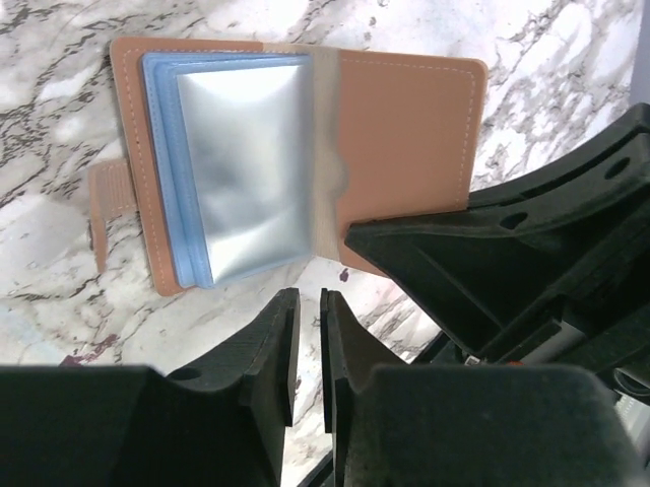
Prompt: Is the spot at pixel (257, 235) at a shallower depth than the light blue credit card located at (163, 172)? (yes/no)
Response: No.

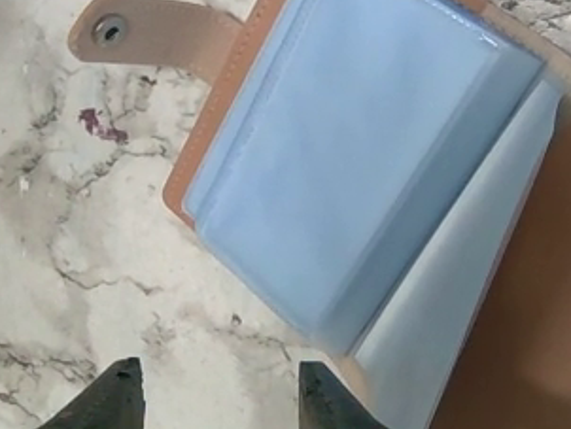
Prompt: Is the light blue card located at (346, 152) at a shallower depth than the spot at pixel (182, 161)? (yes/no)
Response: Yes.

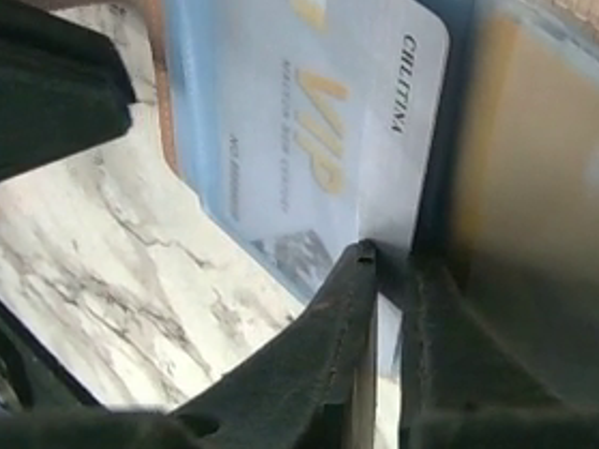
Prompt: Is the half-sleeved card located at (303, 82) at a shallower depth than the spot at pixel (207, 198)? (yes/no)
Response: Yes.

